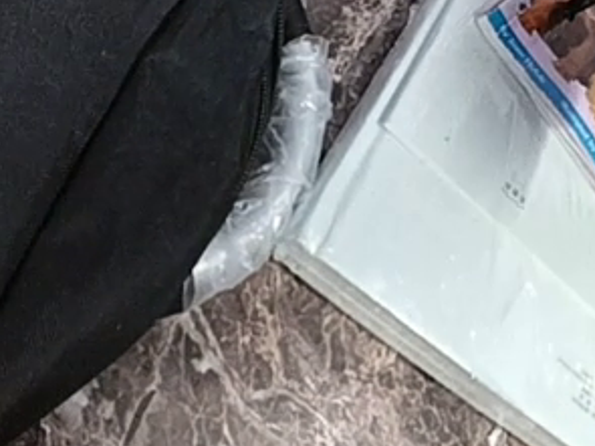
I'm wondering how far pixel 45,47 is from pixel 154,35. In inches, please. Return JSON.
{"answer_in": 1}
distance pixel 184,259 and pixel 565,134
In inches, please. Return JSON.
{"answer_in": 7}
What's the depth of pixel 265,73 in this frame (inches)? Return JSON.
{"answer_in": 7}
